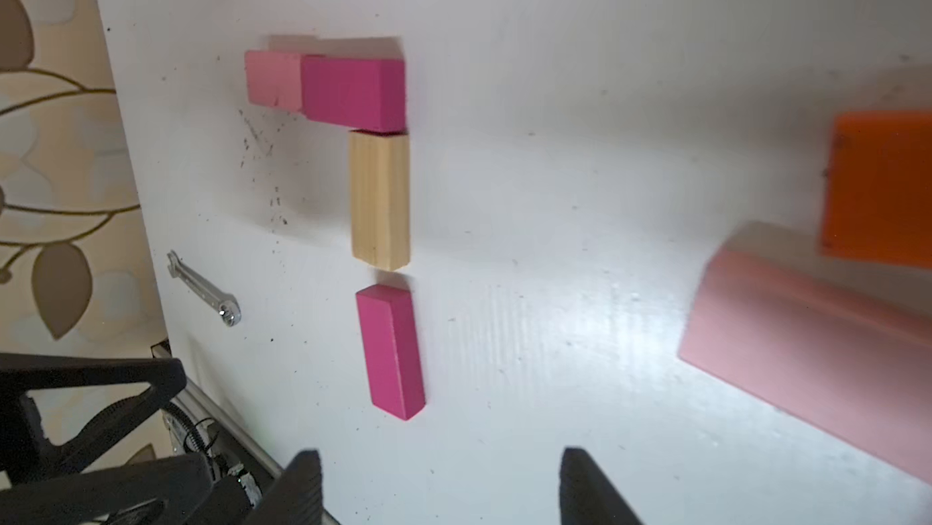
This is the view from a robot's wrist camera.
the wood block at pixel column 379, row 152 major axis length (cm) = 5.9
closest between the wood block at pixel column 379, row 152 and the light pink block at pixel column 924, row 393 = light pink block
